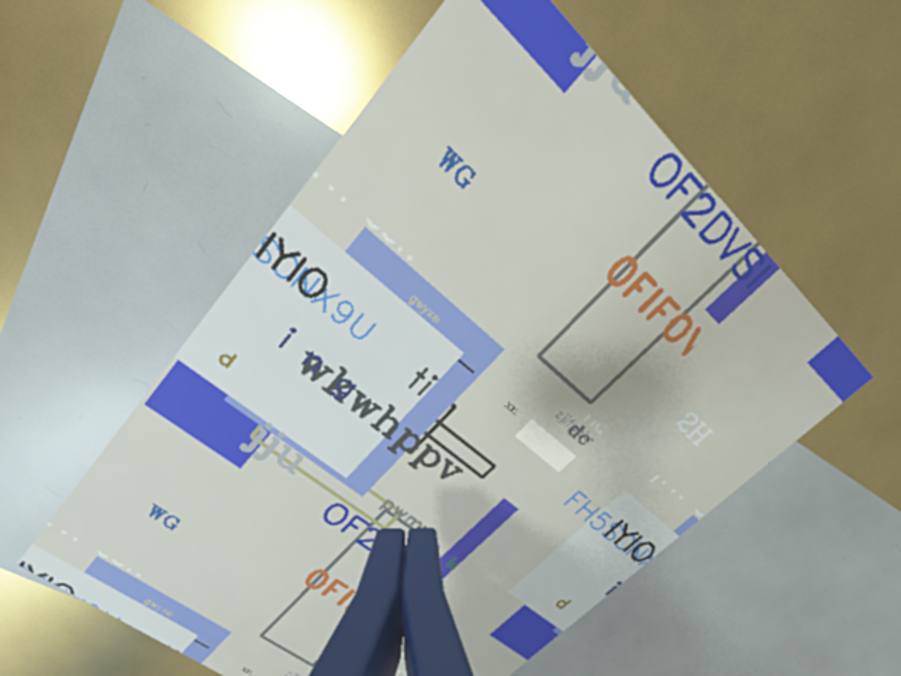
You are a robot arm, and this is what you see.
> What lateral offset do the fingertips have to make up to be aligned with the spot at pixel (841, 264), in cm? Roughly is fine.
16 cm right.
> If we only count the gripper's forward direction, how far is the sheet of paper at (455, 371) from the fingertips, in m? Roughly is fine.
0.05 m.
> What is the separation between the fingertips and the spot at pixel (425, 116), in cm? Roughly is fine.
14 cm.
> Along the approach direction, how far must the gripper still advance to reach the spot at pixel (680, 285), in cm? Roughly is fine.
5 cm.
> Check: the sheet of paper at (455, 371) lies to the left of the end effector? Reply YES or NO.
NO.
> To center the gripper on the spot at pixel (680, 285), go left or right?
Right.
